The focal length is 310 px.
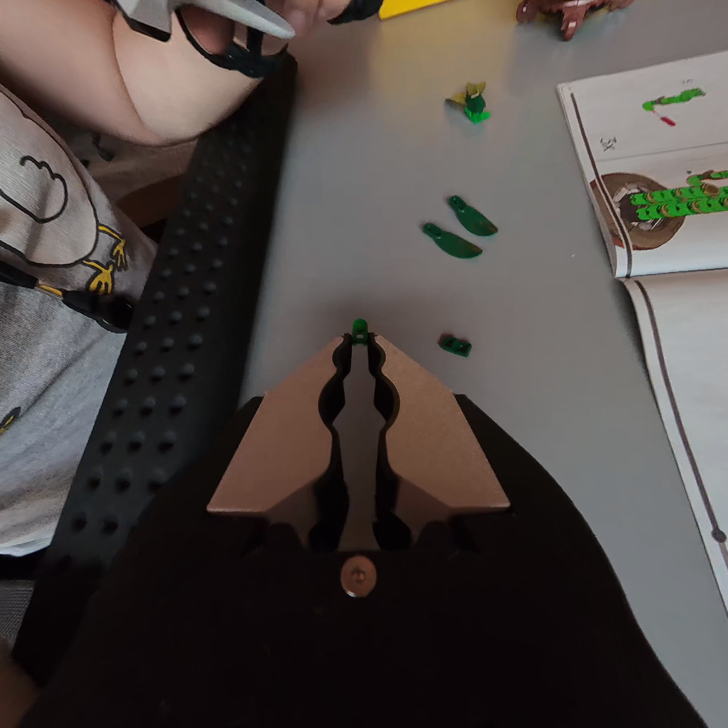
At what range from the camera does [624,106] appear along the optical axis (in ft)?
0.76

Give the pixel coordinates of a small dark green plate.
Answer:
(455, 345)

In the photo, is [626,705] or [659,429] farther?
[659,429]

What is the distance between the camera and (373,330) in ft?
0.68

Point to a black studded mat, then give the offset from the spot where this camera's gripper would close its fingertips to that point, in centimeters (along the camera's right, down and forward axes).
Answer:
(177, 315), offset (-13.3, -2.2, 6.7)

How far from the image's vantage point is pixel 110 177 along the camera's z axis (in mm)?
1771

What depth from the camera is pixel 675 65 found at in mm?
237

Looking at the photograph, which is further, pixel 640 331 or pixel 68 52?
pixel 68 52

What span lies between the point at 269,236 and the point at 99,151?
254.1cm

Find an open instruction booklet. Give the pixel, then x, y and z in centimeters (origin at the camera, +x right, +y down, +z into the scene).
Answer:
[650,177], at (18.9, -12.3, 20.2)

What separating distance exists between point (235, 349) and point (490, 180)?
0.746ft

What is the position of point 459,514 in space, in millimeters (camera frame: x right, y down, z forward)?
(20, 31, 63)

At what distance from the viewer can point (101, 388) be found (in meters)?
0.25

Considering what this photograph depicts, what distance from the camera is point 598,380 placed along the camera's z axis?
164 mm

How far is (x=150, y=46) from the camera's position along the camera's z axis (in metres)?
0.26

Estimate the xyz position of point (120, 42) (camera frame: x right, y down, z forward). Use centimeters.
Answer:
(-22.0, -29.0, 27.6)

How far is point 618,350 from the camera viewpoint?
0.550ft

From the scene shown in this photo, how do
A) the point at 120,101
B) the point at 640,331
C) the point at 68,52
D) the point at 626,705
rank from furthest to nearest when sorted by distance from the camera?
1. the point at 120,101
2. the point at 68,52
3. the point at 640,331
4. the point at 626,705

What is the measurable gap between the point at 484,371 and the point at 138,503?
0.681ft

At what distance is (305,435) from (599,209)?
0.783ft
